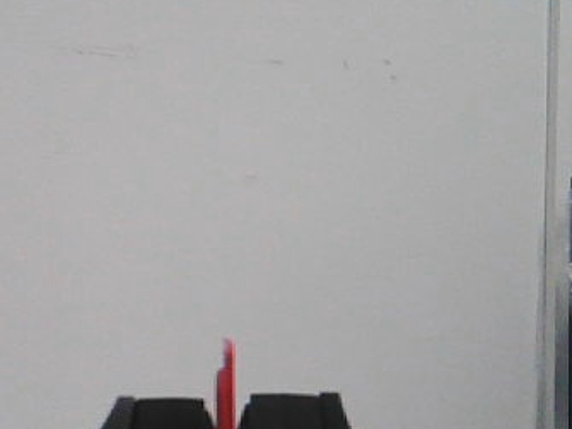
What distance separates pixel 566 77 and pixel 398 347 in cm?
40.0

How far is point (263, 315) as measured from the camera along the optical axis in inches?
33.49

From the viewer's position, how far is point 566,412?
1.030 m

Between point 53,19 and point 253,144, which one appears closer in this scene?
point 53,19

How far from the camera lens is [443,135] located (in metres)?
0.972

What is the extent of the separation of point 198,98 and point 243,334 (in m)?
0.238

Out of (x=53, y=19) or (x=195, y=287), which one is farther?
(x=195, y=287)

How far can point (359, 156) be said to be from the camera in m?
0.916

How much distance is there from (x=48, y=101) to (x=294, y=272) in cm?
30.0

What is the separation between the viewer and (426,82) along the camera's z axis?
96.2cm

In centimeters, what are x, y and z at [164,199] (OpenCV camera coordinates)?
(-11.6, -1.5, 80.2)

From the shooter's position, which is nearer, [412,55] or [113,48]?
[113,48]

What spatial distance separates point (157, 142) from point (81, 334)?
0.194 metres

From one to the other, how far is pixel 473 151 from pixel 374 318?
233 millimetres

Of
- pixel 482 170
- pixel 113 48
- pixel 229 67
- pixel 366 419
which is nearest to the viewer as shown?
pixel 113 48

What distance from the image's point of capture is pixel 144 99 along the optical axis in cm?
79.4

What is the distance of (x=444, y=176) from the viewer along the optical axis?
3.188 ft

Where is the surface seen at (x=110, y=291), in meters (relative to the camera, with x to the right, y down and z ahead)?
(-0.163, 0.071, 0.771)

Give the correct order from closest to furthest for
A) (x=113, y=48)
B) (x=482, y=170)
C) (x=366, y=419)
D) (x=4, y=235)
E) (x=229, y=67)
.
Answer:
(x=4, y=235) < (x=113, y=48) < (x=229, y=67) < (x=366, y=419) < (x=482, y=170)

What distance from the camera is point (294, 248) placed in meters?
0.871

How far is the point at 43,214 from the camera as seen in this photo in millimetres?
743

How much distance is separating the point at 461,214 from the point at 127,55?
0.427m

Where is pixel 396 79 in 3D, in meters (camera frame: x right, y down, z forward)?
(0.121, -0.148, 0.942)
